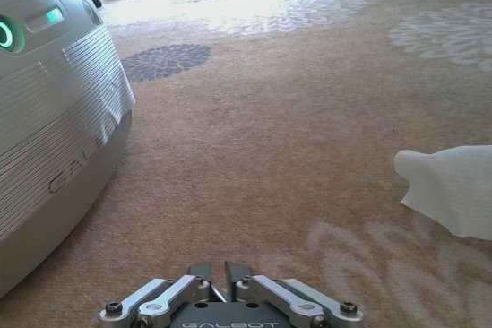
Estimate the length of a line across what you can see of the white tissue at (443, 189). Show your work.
Actual size ≈ 6.2 cm
Edges: (443, 151), (443, 225)
Size in the image = 225 − 151 = 74 px
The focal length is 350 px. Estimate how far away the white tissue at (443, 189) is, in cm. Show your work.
Distance from the camera = focal length × actual size ÷ size in the image = 350 × 6.2 ÷ 74 = 29.3 cm
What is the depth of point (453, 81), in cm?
51.0
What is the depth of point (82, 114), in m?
0.333
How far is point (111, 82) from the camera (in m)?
0.401
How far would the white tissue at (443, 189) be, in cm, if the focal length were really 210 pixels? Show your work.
Distance from the camera = focal length × actual size ÷ size in the image = 210 × 6.2 ÷ 74 = 17.6 cm
